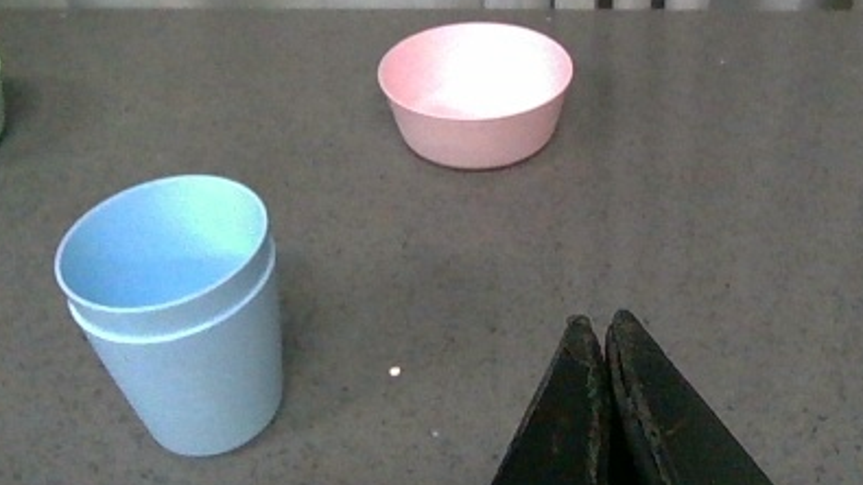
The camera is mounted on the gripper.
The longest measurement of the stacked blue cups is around 114 millimeters.
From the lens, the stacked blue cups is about 298 millimeters away.
